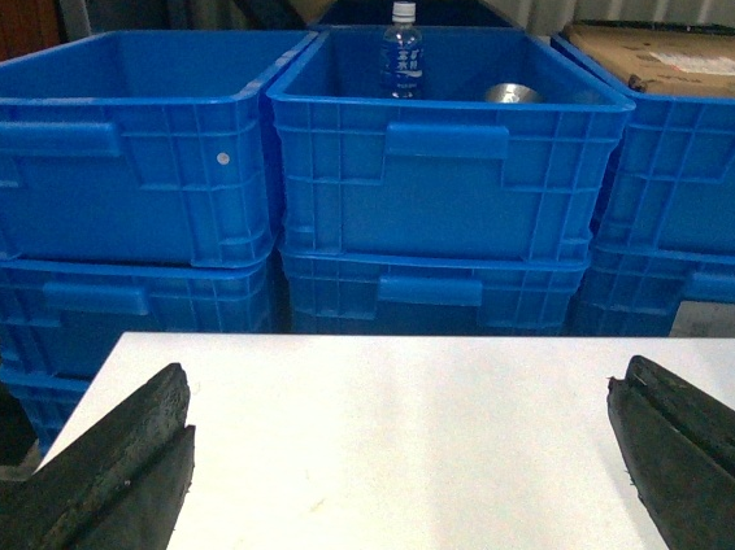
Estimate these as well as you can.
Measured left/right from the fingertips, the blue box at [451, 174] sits 0.075 meters to the right.
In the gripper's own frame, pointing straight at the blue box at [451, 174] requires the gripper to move down.
